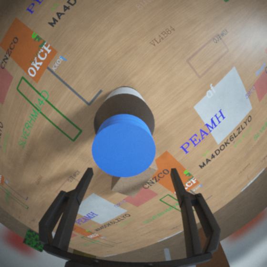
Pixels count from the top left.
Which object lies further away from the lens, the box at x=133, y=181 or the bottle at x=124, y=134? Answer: the box
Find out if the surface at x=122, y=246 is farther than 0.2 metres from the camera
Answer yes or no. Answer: yes
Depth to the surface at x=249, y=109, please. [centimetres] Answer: 17.1 centimetres
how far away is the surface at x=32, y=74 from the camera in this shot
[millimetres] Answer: 134 millimetres
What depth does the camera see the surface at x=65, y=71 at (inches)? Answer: 5.4 inches
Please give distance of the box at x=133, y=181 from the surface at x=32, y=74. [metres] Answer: 0.204 metres
